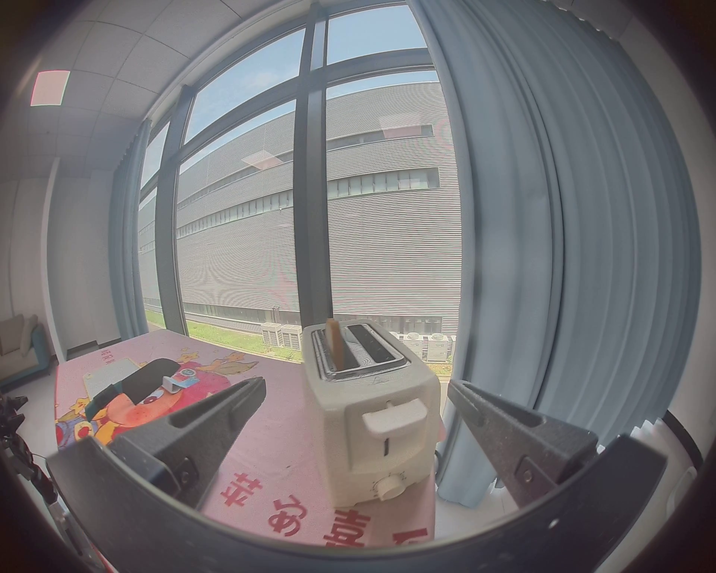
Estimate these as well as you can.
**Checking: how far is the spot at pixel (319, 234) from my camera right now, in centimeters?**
74.8 cm

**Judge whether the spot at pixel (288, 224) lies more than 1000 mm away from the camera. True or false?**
false

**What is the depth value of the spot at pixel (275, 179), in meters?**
0.789 m

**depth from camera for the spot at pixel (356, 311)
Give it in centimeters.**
74.9 cm

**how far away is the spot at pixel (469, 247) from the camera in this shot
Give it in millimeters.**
480 mm

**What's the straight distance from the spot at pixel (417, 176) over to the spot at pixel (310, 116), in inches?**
20.7 in

